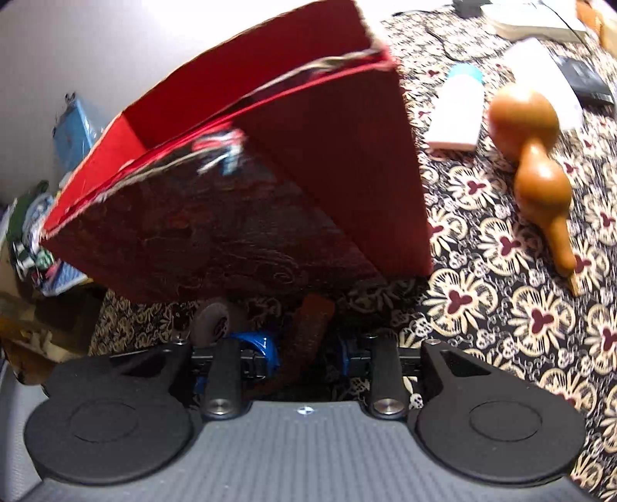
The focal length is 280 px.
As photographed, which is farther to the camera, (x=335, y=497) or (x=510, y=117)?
(x=510, y=117)

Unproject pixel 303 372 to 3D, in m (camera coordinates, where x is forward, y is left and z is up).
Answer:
(0.161, 0.002, -0.070)

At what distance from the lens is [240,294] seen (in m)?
0.208

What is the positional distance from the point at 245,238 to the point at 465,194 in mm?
148

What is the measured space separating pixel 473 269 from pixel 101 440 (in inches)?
7.08

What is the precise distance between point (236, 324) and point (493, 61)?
386 mm

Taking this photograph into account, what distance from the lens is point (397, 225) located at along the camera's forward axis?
0.409 ft

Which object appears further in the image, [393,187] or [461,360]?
[393,187]

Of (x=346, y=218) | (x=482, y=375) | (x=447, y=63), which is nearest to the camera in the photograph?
(x=482, y=375)

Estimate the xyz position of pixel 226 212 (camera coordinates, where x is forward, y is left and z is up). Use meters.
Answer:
(0.124, 0.035, 0.018)

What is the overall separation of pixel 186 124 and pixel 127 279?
7.40 inches

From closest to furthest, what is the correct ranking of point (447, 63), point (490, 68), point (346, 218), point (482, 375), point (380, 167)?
point (482, 375), point (380, 167), point (346, 218), point (490, 68), point (447, 63)

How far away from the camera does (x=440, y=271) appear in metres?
0.159

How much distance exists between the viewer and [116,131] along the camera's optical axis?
26.2 cm

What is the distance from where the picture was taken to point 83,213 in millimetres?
126

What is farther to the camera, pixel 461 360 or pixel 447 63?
pixel 447 63

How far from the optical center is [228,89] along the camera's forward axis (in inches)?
9.86

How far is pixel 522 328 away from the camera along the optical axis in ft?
0.391

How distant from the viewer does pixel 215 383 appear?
0.064 meters

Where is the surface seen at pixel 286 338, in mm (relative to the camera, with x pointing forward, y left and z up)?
(167, 12, -51)

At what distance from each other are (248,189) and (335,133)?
4.2 cm

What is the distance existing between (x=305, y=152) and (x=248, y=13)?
1.894ft

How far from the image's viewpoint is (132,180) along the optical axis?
103 mm
